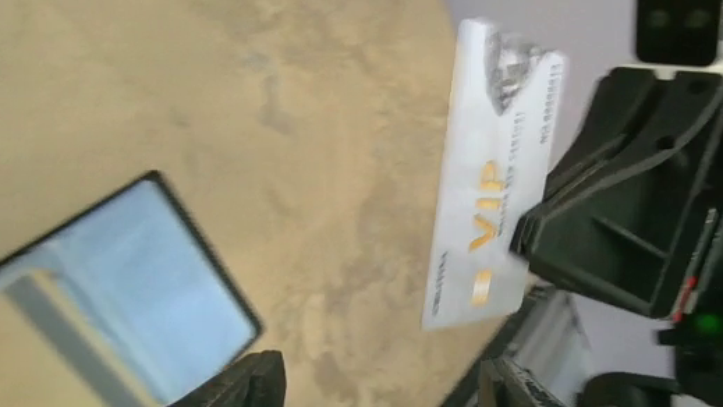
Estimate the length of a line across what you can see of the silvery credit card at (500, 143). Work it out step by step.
True span ≈ 8.4 cm
Endpoints: (478, 319), (514, 36)
Apparent span = √((514 - 478)² + (319 - 36)²) = 285 px
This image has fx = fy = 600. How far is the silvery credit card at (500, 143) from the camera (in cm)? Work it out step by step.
Depth = focal length × true span / apparent span = 600 × 8.4 / 285 = 17.7 cm
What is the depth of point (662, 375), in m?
0.75
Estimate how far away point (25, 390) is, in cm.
22.3
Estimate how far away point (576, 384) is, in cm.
74.1
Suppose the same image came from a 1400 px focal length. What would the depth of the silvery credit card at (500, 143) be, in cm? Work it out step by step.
Depth = focal length × true span / apparent span = 1400 × 8.4 / 285 = 41.3 cm
